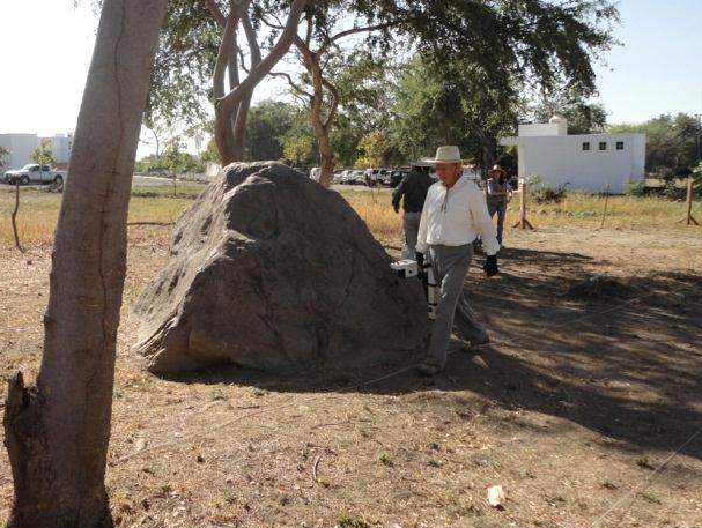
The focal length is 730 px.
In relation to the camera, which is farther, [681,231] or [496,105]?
[681,231]

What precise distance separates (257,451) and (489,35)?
11.5 meters

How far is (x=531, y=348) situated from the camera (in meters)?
7.30

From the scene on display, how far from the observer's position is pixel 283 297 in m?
6.44

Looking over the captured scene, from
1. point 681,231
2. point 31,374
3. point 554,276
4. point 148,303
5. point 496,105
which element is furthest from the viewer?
point 681,231

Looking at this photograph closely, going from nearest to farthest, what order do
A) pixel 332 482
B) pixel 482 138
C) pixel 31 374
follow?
pixel 332 482
pixel 31 374
pixel 482 138

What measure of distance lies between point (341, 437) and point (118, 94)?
2612 millimetres

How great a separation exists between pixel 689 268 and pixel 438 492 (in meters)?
11.2

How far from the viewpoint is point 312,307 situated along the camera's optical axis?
657 centimetres

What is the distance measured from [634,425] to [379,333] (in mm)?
2345

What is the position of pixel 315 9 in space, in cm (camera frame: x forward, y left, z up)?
(1594, 80, 568)

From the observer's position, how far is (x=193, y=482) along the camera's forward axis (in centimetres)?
394

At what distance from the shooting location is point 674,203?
31.7m

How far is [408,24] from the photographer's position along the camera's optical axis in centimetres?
1513

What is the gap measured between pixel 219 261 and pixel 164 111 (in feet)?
43.3

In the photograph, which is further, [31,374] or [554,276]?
[554,276]

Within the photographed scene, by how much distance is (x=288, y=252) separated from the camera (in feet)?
22.0

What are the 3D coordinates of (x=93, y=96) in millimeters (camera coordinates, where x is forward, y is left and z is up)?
(3054, 1120, 728)

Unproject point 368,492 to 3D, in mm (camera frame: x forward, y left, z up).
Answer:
(3982, -88, -1225)

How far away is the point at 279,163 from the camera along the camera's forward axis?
7357mm

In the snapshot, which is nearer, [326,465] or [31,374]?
[326,465]

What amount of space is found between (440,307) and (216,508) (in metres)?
3.11

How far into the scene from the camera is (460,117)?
74.4 feet
